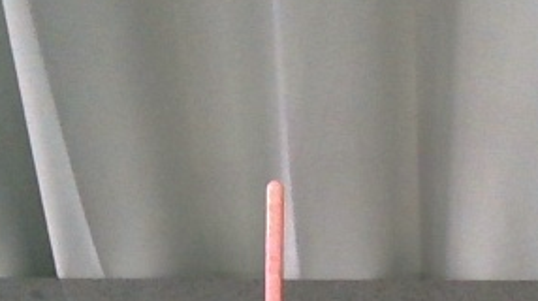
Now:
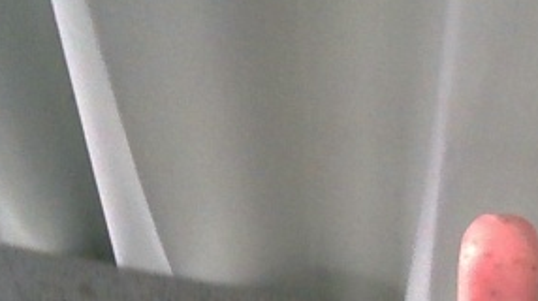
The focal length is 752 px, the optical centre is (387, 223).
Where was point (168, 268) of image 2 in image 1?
[100, 270]
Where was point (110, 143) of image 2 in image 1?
[56, 165]
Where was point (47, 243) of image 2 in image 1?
[2, 270]
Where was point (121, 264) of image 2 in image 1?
[61, 275]
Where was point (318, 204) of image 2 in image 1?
[212, 205]
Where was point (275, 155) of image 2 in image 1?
[177, 165]
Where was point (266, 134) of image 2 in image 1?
[169, 148]
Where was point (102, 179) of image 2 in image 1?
[49, 199]
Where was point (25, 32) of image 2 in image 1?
out of view
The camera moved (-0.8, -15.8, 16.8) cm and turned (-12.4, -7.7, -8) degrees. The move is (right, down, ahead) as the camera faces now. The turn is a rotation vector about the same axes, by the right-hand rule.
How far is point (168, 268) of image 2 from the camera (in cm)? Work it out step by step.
Match in image 1: (100, 270)
Lens distortion: small
With the camera's turn undone = (100, 270) rotated by (12.4, 7.7, 8) degrees = (215, 75)
Parallax in y = 75 − 268 = -193 px
Pixels from centre = 75 − 223 = -148 px
Depth = (focal length × move down − pixels from centre × move ahead) ÷ parallax = (752 × (-15.8) − (-148) × 16.8) ÷ (-193) = (-11881.6 − (-2486.4)) ÷ (-193) = -9395.2 ÷ (-193) = 48.7 cm
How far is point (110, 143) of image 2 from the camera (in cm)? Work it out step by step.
Match in image 1: (56, 165)
Lens distortion: small
With the camera's turn undone = (56, 165) rotated by (12.4, 7.7, 8) degrees = (181, -36)
Parallax in y = -36 − 143 = -179 px
Pixels from centre = -36 − 223 = -259 px
Depth = (focal length × move down − pixels from centre × move ahead) ÷ parallax = (752 × (-15.8) − (-259) × 16.8) ÷ (-179) = (-11881.6 − (-4351.2)) ÷ (-179) = -7530.4 ÷ (-179) = 42.1 cm
